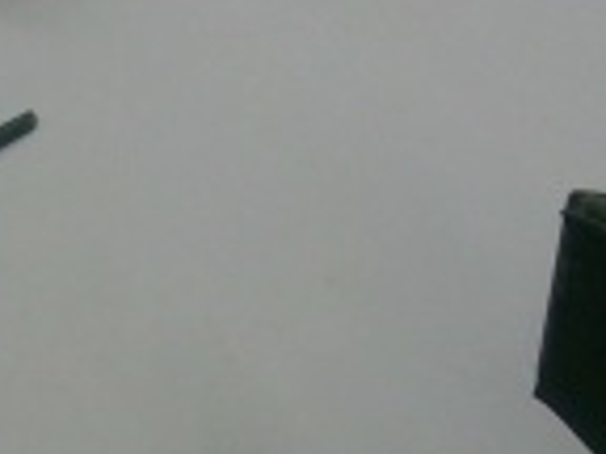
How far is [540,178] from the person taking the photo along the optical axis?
0.865 ft

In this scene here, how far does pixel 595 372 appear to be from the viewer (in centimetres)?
10.4

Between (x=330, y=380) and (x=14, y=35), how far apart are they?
0.181 metres

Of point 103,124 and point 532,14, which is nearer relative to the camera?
point 103,124

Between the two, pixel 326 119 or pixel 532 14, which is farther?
pixel 532 14

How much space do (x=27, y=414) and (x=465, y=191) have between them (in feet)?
0.431

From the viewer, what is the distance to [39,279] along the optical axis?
0.233 meters

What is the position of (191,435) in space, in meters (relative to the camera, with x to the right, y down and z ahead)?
(-0.025, 0.046, 0.200)

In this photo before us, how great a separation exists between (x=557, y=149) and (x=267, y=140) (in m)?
0.081

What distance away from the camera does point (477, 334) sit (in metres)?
0.223

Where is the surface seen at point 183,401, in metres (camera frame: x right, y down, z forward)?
(-0.028, 0.040, 0.207)

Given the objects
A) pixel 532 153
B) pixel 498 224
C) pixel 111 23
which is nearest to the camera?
pixel 498 224

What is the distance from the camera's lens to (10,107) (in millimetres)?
285

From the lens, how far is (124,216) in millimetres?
250

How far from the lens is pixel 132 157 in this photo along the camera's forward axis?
269mm

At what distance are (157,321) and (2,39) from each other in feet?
0.477

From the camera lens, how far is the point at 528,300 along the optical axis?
231 mm

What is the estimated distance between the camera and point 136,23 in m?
0.321

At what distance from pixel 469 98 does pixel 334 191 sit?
2.31 inches

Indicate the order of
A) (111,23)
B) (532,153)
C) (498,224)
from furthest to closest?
(111,23), (532,153), (498,224)

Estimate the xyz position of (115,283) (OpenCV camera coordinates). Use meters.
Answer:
(-0.049, 0.015, 0.232)

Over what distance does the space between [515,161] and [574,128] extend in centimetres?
2.4
